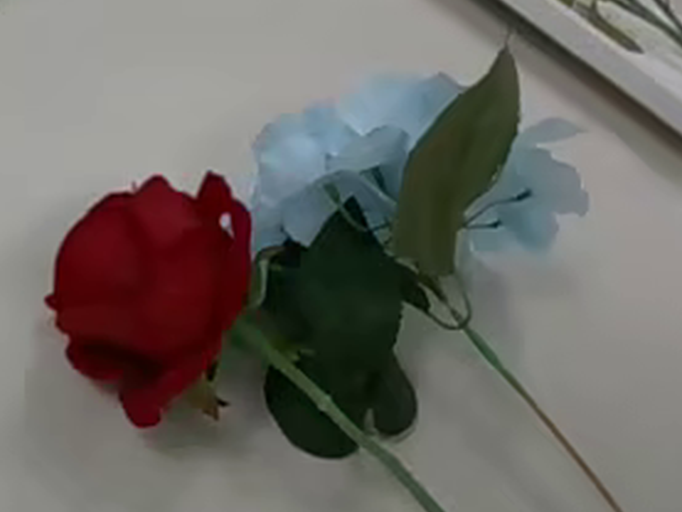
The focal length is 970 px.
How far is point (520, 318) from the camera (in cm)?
49.6
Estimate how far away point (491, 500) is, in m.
0.407
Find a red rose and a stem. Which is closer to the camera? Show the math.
Red rose: pixel (151, 291), depth ≈ 32.8 cm
Stem: pixel (254, 340), depth ≈ 37.0 cm
Depths: 32.8 < 37.0
Answer: red rose
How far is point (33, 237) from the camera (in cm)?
39.6
